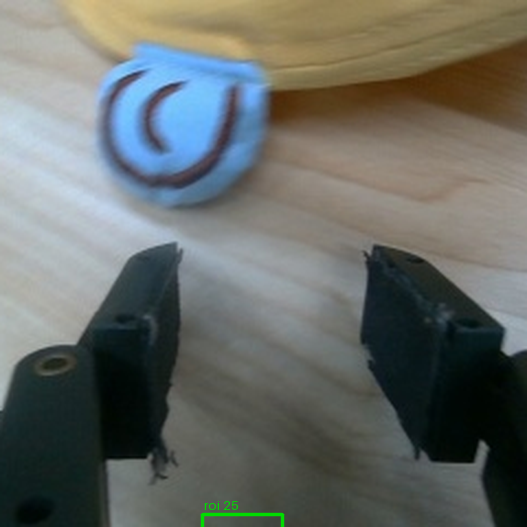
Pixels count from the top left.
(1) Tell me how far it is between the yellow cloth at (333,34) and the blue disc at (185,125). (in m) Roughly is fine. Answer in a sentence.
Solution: The estimated distance from the blue disc at (185,125) to the yellow cloth at (333,34) is 0.04m.
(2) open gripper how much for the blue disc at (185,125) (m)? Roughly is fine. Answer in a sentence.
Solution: The blue disc at (185,125) has a width of 0.04m.
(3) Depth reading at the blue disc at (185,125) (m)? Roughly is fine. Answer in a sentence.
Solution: Measured from the camera, the blue disc at (185,125) is 0.11m away.
